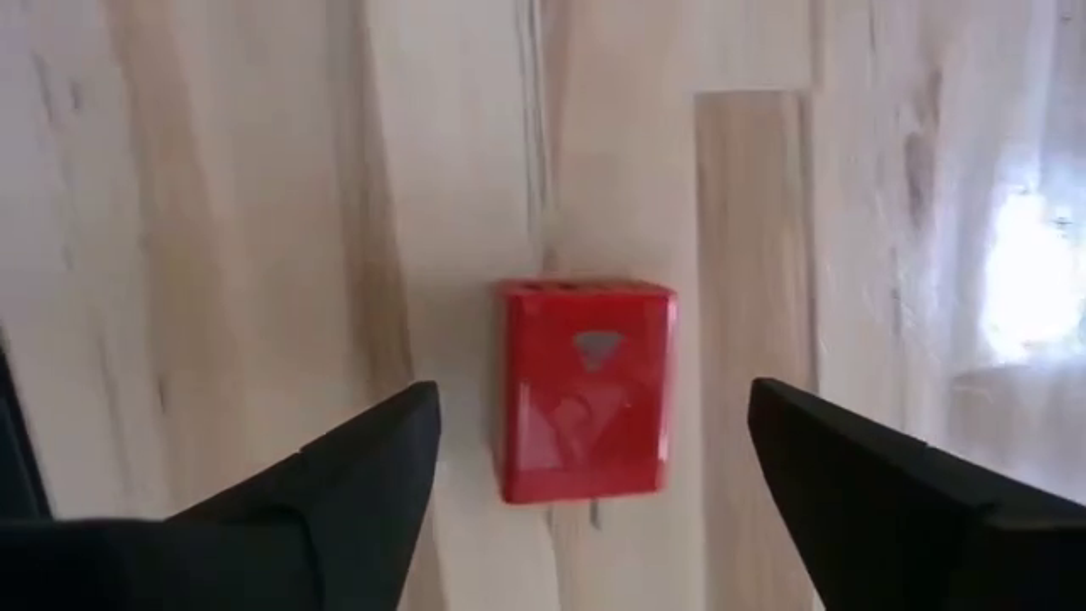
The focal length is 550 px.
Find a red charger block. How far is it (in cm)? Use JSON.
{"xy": [586, 340], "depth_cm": 13.4}
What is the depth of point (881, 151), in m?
0.18
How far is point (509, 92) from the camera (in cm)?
14.6
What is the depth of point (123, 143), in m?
0.13
